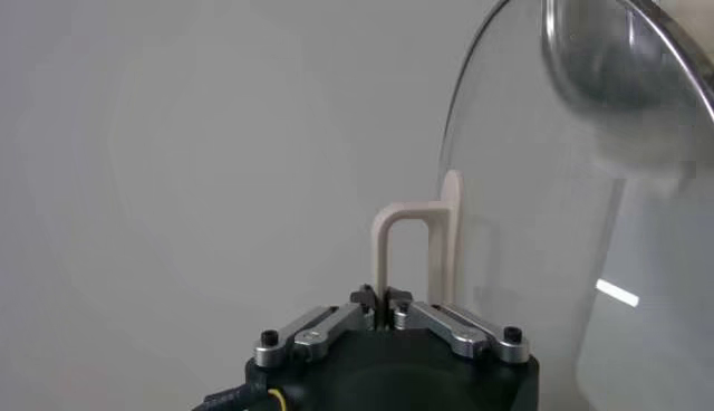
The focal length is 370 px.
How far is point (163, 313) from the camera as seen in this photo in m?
0.603

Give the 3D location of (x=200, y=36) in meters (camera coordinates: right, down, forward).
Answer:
(-0.213, -0.229, 0.484)

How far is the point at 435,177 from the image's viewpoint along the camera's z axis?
1.733 feet

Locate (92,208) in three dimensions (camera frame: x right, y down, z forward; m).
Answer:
(-0.410, -0.001, 0.555)

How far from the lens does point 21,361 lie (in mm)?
621

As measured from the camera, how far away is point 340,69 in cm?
49.3

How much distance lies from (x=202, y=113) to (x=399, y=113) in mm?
277

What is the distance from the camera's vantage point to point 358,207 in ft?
1.798

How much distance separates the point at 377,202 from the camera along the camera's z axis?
54.3cm

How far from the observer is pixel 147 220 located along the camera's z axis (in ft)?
1.829

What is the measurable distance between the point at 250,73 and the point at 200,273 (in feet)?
1.040

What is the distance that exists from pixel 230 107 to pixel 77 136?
0.230 metres

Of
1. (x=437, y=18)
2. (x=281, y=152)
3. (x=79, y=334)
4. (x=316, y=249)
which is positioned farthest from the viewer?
(x=79, y=334)

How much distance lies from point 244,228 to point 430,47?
37.0cm

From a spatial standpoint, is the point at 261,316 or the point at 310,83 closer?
the point at 310,83

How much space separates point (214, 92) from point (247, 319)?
1.180 ft

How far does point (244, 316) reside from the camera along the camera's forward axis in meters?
0.604

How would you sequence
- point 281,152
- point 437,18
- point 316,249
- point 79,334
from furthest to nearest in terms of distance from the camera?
point 79,334, point 316,249, point 281,152, point 437,18

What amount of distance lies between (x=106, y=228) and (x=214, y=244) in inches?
6.67

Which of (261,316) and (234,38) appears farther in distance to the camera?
(261,316)

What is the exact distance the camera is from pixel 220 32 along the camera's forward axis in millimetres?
481

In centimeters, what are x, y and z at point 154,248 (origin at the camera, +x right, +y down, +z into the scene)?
(-32.2, 6.2, 57.0)
